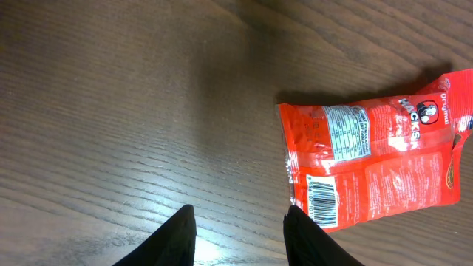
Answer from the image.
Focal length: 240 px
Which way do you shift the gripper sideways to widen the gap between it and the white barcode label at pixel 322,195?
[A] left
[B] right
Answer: A
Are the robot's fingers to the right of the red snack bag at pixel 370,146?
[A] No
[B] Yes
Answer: A
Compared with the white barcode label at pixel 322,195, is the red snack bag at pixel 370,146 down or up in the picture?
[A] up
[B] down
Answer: A
